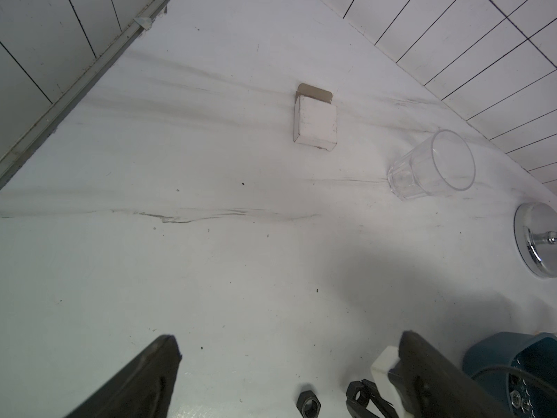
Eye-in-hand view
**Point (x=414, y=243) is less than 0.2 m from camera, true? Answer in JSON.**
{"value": false}

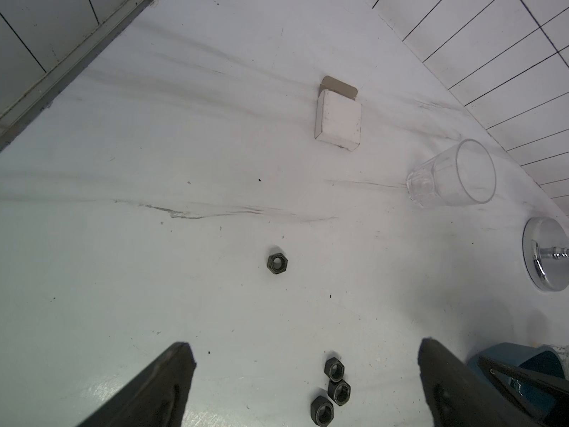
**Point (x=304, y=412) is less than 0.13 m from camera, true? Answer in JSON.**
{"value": false}

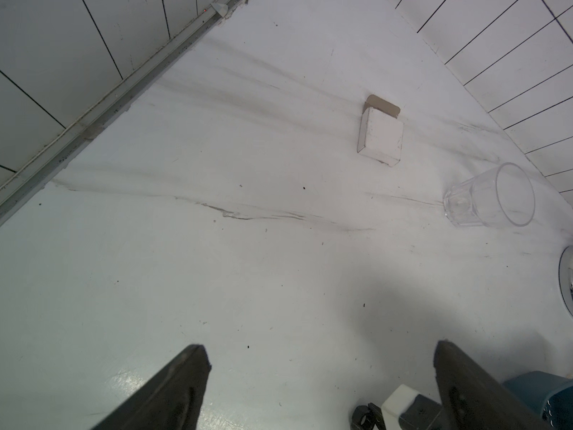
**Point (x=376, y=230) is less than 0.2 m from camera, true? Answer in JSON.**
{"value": false}

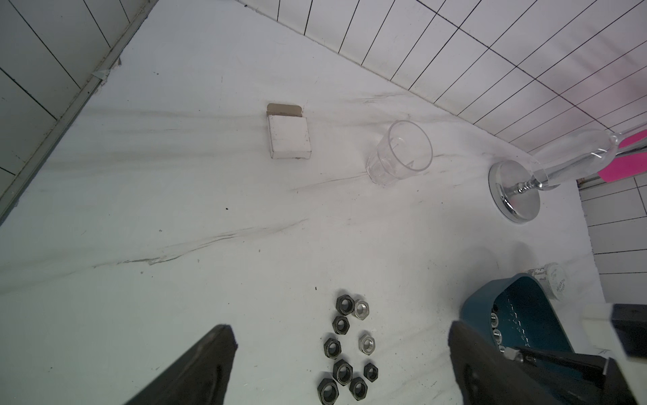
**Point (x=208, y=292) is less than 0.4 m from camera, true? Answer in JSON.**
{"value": true}

